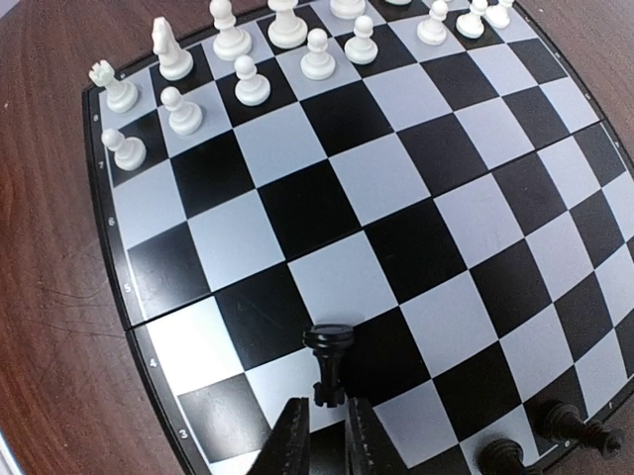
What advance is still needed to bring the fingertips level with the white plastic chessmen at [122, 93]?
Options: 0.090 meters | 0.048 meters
0.090 meters
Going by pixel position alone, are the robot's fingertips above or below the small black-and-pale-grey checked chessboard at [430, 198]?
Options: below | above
below
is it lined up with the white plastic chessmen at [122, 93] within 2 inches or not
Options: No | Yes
No
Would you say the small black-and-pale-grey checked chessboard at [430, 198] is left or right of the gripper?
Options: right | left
right
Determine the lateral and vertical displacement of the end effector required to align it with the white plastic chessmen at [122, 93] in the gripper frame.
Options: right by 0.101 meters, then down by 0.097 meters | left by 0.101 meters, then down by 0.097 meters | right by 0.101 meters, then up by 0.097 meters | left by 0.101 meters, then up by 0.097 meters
left by 0.101 meters, then up by 0.097 meters
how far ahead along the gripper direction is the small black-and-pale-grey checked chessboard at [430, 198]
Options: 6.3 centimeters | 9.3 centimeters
6.3 centimeters
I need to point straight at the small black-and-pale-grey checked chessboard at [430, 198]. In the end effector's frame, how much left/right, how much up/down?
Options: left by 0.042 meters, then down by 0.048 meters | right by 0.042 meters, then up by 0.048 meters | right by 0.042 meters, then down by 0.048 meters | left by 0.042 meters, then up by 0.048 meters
right by 0.042 meters, then up by 0.048 meters
